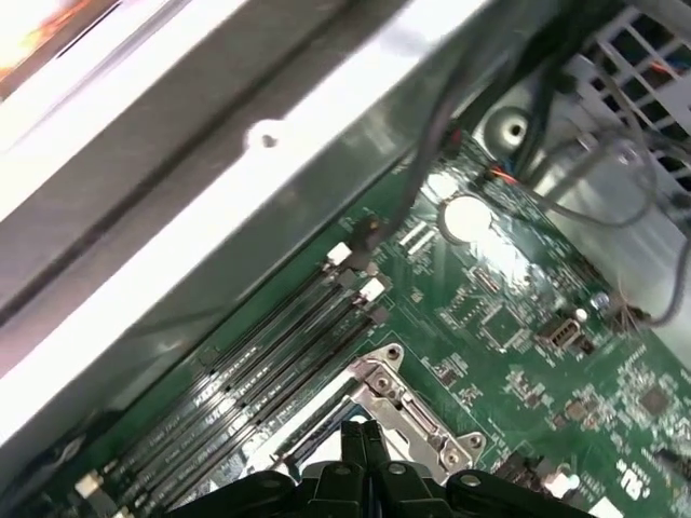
what depth is the point at column 461, row 315 at
196 millimetres.
Find the depth of the point at column 378, row 251.
Estimated at 197 millimetres.
Guess how far the point at column 228, row 430 is from the lens.
It's about 192 millimetres away.
The point at column 75, row 474 — depth?
That's 192 millimetres.
Find the depth of the point at column 507, row 376.
It's roughly 195 millimetres from the lens.
The point at column 530, row 298 is how far from the camera?
The point at column 530, row 298 sits about 197 millimetres away.
What's the distance to the point at column 517, row 419 from the camera position?
195 millimetres from the camera.
